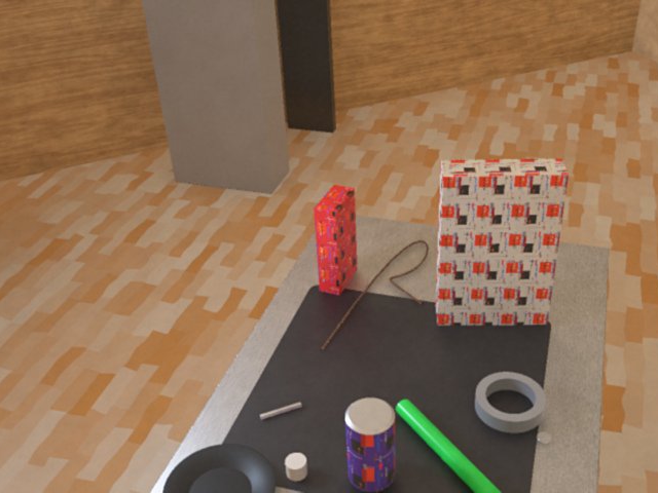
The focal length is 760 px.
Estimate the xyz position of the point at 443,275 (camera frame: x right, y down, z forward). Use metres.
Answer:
(0.193, 0.050, 1.279)

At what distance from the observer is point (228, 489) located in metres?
1.064

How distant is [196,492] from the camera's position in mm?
1063

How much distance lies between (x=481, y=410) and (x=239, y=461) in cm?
36.7

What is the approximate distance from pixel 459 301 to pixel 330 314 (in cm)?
23.5

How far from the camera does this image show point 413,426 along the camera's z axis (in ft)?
3.696

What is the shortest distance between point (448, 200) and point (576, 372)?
0.350 meters

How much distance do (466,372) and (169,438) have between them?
1140 millimetres

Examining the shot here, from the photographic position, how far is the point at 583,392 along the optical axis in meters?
1.187

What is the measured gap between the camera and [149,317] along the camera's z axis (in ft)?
8.388

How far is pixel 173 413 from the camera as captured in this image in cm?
218.5

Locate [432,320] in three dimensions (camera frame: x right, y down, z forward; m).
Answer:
(0.184, 0.133, 1.351)

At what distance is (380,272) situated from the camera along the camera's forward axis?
58.10 inches

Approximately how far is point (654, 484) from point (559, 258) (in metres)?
0.785

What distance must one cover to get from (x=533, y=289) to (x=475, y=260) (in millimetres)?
117

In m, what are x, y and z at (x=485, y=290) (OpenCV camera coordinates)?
(0.267, 0.075, 1.291)

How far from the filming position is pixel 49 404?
88.31 inches

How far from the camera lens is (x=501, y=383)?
1.192 m
